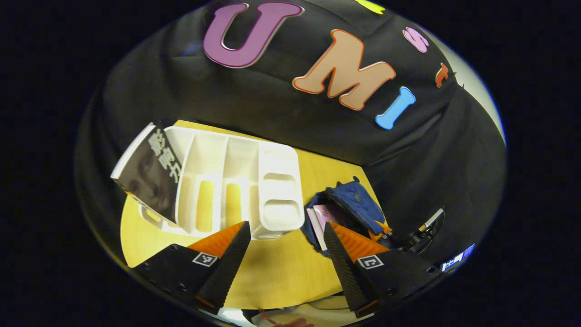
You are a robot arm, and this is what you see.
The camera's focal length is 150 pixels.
Q1. please estimate depth for point (200,198)
Report lengths in cm. Round it.
A1. 35 cm

Q2. please estimate depth for point (179,189)
Report lengths in cm. Round it.
A2. 21 cm

Q3. please estimate depth for point (348,150)
Report lengths in cm. Round it.
A3. 76 cm

